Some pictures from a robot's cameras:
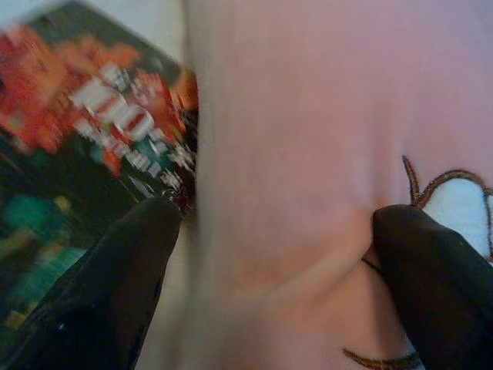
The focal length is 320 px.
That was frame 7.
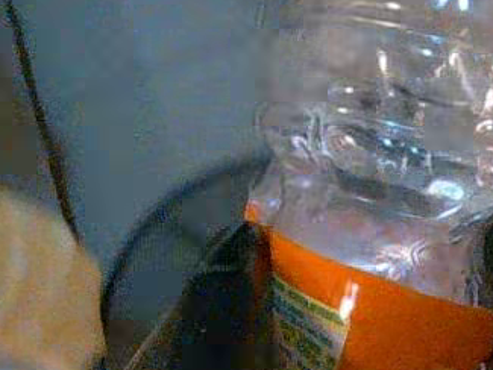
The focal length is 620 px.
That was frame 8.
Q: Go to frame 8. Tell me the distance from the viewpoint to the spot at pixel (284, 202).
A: 3.5 in
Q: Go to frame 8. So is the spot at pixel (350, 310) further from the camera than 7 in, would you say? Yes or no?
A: no
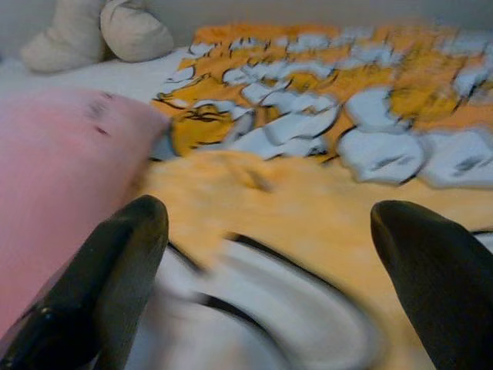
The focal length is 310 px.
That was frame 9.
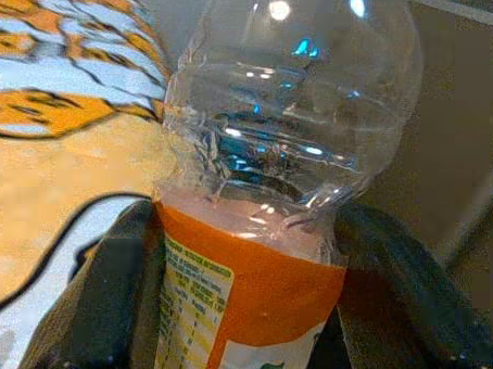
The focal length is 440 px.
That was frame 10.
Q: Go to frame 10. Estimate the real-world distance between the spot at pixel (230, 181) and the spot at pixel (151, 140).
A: 12.8 in
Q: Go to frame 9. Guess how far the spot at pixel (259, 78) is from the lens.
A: 26.5 in
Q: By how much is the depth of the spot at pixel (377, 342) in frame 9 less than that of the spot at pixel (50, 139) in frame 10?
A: 7.3 in
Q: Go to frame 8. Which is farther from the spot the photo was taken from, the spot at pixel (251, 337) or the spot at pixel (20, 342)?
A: the spot at pixel (20, 342)
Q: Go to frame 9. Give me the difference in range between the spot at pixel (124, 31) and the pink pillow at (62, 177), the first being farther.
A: 27.7 in
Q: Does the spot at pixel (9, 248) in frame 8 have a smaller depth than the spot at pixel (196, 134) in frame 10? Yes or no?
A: no
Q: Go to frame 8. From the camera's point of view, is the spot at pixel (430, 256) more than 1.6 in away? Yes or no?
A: yes
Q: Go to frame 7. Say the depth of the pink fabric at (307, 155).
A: 3.9 in
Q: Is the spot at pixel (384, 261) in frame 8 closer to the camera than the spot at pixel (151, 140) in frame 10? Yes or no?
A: yes
